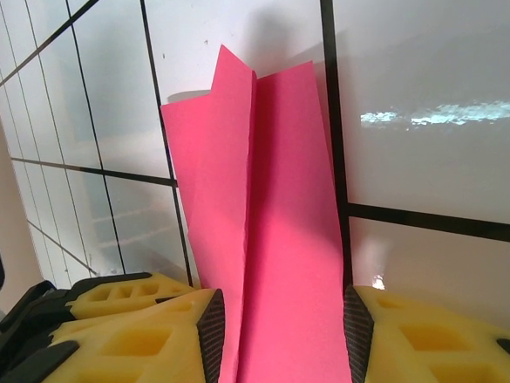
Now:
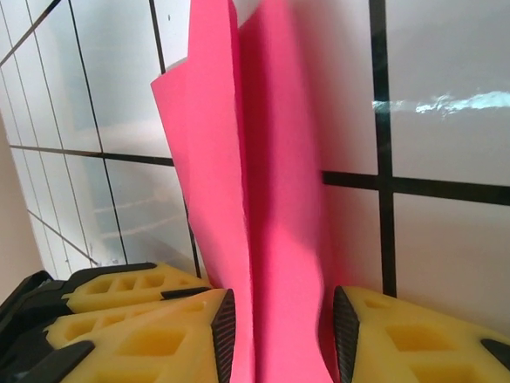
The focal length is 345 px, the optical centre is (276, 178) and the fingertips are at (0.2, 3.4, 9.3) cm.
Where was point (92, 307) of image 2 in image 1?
[93, 313]
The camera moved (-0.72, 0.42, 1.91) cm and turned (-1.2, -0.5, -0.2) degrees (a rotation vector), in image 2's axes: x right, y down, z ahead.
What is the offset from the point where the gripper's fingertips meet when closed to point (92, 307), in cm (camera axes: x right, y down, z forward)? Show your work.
Same point in image 1: (93, 313)
Lens distortion: small
Corrected for the turn = (93, 313) rotated by (1.2, 0.5, 0.2) degrees = (98, 304)
Shift in x = 98 - 92 = 6 px, too small to triangulate
Estimated depth ≈ 14.3 cm
Right of the camera = (x - centre x) * depth / focal length = (92 - 276) * 14.3 / 345 = -7.6 cm
Down from the camera = (y - centre y) * depth / focal length = (307 - 178) * 14.3 / 345 = 5.3 cm
Offset = (right, down, depth) - fingertips = (-7.6, 5.3, 14.3) - (0.2, 3.4, 9.3) = (-7.8, 1.9, 5.0) cm
Is that point where the fingertips would close? no
